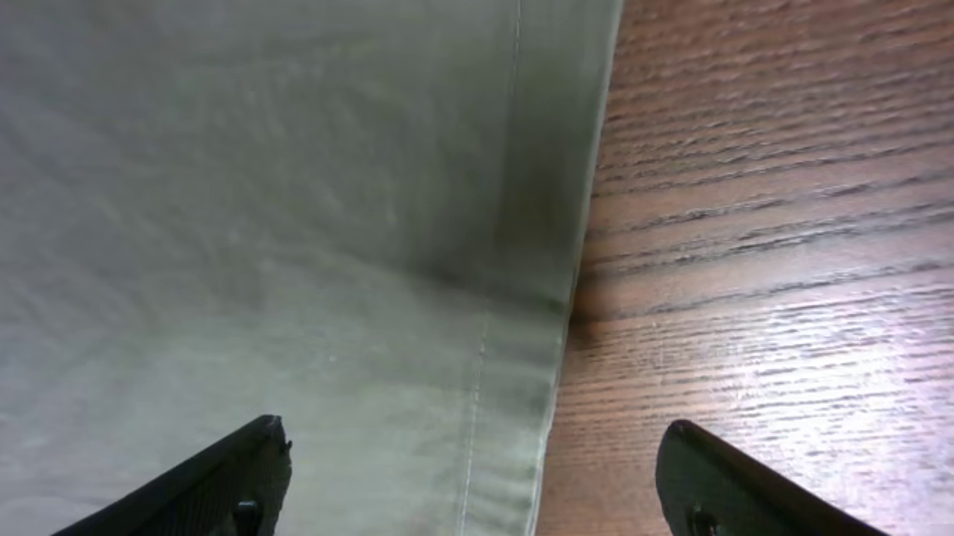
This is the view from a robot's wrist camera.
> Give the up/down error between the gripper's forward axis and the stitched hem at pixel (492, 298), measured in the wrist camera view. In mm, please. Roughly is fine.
Up 15 millimeters
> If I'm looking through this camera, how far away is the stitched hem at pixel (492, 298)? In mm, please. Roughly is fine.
118 millimeters
